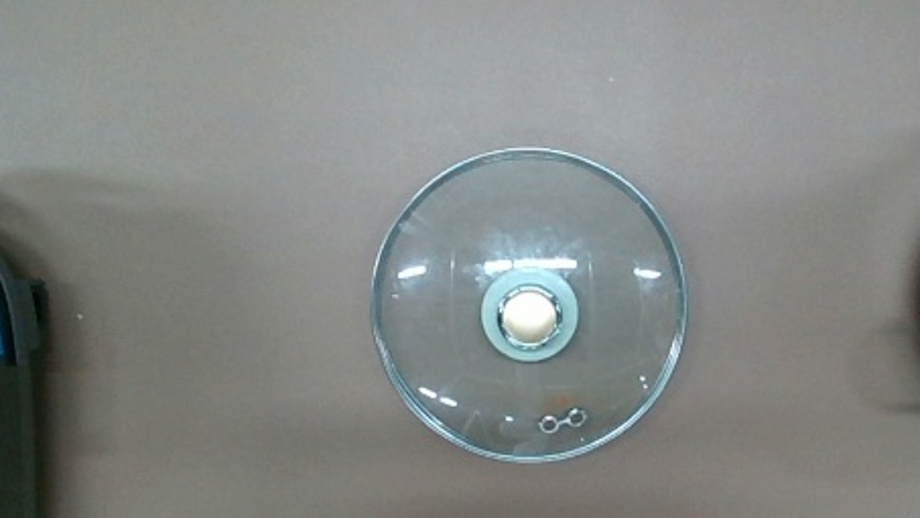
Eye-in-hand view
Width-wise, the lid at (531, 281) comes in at 239 millimetres.
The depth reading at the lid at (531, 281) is 563 millimetres.
